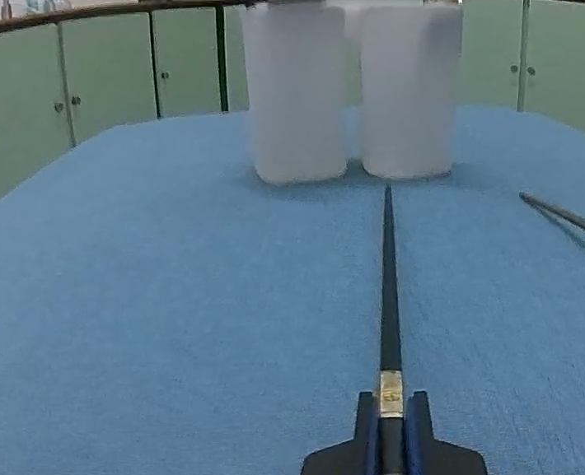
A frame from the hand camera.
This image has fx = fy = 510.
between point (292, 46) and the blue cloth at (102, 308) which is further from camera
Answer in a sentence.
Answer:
Of point (292, 46) and the blue cloth at (102, 308), the more remote from the camera is point (292, 46).
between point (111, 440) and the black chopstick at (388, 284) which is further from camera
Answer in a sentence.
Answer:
Of point (111, 440) and the black chopstick at (388, 284), the more remote from the camera is the black chopstick at (388, 284).
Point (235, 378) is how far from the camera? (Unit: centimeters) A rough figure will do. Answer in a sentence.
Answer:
The camera is separated from point (235, 378) by 16 centimeters.
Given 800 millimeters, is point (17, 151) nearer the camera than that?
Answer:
no
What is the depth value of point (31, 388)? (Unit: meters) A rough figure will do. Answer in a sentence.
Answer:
Looking through the camera, point (31, 388) is about 0.16 meters away.
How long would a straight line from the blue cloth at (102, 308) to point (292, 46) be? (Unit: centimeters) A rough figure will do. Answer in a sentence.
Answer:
Taking depth into account, the blue cloth at (102, 308) and point (292, 46) are 19 centimeters apart.
